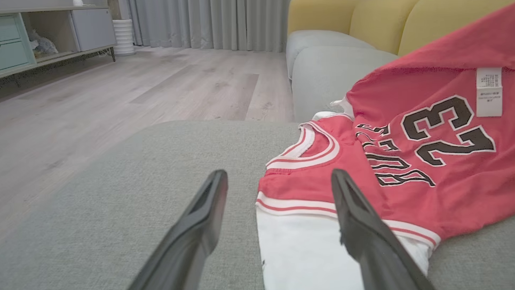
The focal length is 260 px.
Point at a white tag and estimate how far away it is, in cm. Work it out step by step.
Position in the image: (488, 74)
Edges: (489, 68), (489, 116)
Span in pixels = 116 - 68 = 48 px
Real span ≈ 5.8 cm
Depth = focal length · real span / span in pixels = 260 · 5.8 / 48 = 31.4 cm
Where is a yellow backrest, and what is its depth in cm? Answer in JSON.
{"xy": [381, 12], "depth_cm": 174.2}
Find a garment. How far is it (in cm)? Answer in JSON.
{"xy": [476, 127], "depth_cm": 30.6}
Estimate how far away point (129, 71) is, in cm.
220.2
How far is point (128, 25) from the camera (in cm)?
265.4
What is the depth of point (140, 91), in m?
1.734
